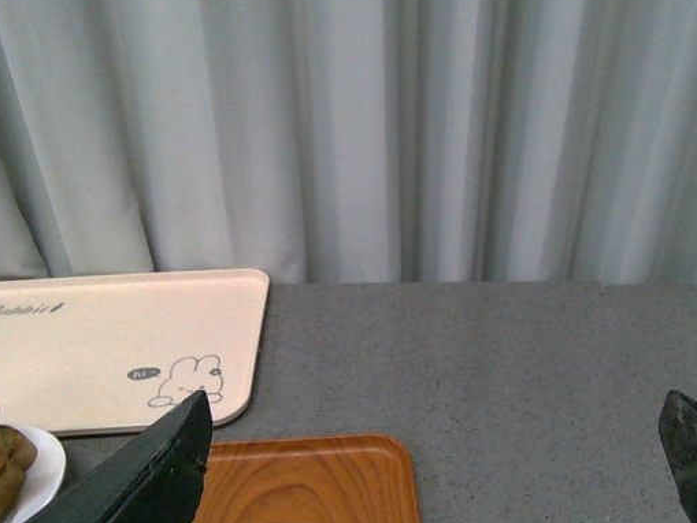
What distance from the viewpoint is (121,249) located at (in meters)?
0.689

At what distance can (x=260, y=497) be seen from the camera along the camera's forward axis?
41.7 centimetres

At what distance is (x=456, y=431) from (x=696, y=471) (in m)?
0.402

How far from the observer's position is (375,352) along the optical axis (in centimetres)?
57.8

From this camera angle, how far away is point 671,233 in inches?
26.87

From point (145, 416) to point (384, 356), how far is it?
0.775ft

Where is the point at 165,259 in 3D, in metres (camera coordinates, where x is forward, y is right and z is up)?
(0.709, -0.233, 0.002)

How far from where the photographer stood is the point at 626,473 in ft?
1.378

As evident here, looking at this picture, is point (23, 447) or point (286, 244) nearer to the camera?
point (23, 447)

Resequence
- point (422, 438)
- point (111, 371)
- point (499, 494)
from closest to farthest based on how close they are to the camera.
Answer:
point (499, 494) < point (422, 438) < point (111, 371)

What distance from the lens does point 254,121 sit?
61.0cm

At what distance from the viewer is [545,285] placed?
0.692 meters

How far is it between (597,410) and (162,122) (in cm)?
53.6

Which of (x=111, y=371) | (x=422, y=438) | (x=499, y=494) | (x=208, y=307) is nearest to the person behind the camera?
(x=499, y=494)

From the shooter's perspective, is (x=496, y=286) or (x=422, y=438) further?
(x=496, y=286)

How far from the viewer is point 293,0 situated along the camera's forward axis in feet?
1.858

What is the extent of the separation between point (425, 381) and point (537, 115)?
32.7cm

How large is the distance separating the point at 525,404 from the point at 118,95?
1.751 ft

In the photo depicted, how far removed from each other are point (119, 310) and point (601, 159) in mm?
611

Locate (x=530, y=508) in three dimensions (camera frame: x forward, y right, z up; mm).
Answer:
(397, 138, -187)

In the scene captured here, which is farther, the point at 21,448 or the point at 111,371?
the point at 111,371

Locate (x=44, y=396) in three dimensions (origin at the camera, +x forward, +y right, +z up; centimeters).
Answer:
(53.5, -29.3, -13.0)

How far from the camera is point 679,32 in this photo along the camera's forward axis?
556 millimetres
